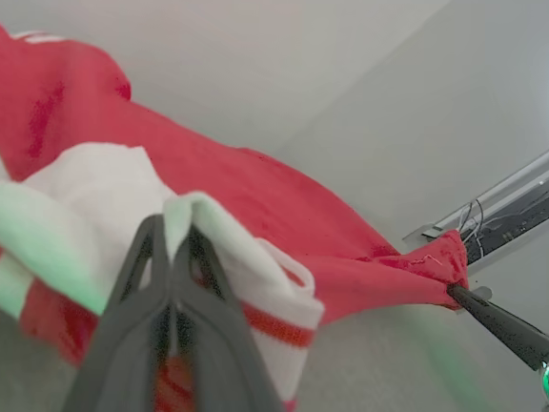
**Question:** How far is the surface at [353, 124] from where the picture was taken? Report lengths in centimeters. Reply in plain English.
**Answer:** Along the camera's viewing axis, the surface at [353, 124] is 75.9 cm out.

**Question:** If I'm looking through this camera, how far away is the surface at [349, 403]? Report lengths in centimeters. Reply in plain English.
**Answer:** The surface at [349, 403] has a depth from the camera of 28.6 cm.

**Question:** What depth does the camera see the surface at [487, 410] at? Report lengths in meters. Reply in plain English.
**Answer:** The depth of the surface at [487, 410] is 0.455 m.

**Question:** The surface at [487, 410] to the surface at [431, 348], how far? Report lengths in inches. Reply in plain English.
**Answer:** In the real scene, the surface at [487, 410] and the surface at [431, 348] are separated by 2.9 in, point to point.

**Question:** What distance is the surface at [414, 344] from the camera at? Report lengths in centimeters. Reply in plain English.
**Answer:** The surface at [414, 344] sits 41.8 cm from the camera.

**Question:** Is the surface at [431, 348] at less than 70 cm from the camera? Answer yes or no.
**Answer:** Yes.

